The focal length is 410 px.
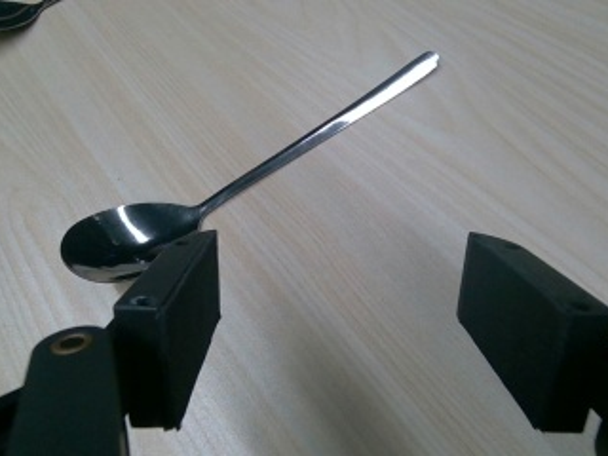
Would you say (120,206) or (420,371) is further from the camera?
(120,206)

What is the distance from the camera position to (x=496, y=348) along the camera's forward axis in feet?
0.284

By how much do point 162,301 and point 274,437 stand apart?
87 mm

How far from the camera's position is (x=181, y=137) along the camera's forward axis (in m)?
0.189

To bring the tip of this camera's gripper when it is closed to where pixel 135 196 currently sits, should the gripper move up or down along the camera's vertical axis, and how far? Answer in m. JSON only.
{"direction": "up", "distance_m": 0.020}

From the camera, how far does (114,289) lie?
0.524ft

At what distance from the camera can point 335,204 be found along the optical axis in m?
0.170

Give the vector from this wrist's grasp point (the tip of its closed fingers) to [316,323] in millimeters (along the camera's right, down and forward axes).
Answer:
(-3, 28, 37)

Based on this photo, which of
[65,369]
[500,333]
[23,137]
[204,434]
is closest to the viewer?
[65,369]

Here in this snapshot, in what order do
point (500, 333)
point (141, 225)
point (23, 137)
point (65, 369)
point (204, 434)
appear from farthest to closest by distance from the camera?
point (23, 137) > point (141, 225) > point (204, 434) > point (500, 333) > point (65, 369)

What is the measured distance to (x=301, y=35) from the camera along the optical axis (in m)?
0.212

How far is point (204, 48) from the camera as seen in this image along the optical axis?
8.36 inches

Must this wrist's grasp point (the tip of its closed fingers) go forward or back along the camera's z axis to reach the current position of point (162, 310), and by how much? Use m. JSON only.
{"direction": "back", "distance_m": 0.045}

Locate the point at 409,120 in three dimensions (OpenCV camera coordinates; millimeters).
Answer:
(47, -48, 185)

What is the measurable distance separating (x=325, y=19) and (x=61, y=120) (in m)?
0.142

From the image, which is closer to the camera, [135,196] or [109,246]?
[109,246]

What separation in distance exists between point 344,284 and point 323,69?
10.8cm

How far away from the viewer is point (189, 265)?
0.083 meters

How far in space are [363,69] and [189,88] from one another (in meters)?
0.086

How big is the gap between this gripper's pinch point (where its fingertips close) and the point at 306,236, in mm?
53

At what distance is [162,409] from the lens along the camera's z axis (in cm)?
7.0

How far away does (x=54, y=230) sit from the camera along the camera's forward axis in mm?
173

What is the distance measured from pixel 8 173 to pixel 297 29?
156 millimetres

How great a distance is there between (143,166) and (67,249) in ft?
0.175

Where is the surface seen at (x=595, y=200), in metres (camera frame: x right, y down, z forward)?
(0.115, -0.011, 0.164)

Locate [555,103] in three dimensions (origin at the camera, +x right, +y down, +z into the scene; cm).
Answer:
(11.2, -5.6, 18.4)
